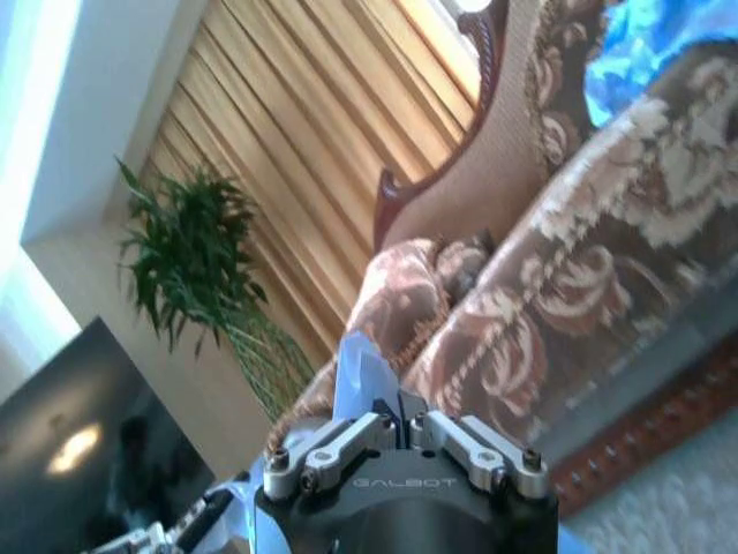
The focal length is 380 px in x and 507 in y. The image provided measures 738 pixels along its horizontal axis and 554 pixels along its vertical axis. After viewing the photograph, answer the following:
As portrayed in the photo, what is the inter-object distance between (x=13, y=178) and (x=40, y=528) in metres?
1.463

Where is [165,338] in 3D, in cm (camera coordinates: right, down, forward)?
(-138.4, 27.2, 248.1)

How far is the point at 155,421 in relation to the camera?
2047 mm

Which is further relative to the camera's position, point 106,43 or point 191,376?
point 191,376

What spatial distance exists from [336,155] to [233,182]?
0.648m

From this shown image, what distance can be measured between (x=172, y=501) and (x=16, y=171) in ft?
5.437

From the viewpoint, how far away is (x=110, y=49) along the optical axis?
2.039 meters

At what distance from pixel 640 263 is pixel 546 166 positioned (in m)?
0.670

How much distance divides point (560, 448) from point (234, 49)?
2.491 m

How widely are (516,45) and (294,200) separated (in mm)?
1568

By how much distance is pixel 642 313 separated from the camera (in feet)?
1.969

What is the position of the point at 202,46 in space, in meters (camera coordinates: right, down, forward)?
(-1.126, -1.171, 2.448)

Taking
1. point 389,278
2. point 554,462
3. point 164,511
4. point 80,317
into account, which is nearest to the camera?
point 554,462

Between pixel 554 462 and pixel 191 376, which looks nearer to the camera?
pixel 554 462

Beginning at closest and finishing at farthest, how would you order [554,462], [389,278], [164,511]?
[554,462] < [389,278] < [164,511]

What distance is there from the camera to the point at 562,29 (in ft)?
3.675

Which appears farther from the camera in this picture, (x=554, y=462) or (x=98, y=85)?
(x=98, y=85)

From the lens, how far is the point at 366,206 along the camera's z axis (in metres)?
2.457

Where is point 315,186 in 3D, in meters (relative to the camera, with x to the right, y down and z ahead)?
(-0.385, -0.487, 2.491)

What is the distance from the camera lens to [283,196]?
2.548 meters

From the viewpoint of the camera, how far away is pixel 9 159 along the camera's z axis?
2.092 metres

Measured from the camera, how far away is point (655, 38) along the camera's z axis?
2.774 ft

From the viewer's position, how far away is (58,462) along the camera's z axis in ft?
5.932
